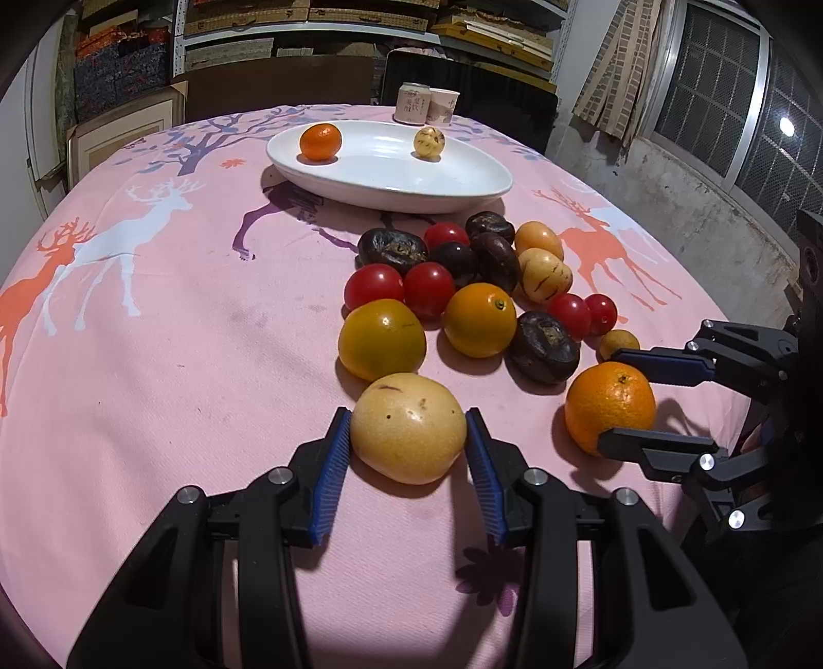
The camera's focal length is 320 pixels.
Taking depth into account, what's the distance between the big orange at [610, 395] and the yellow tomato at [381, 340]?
Approx. 10.1 cm
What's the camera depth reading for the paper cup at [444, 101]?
Approx. 51.5 cm
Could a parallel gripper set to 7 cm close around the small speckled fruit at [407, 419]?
Yes
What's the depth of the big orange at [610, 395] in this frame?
Approx. 11.5 cm
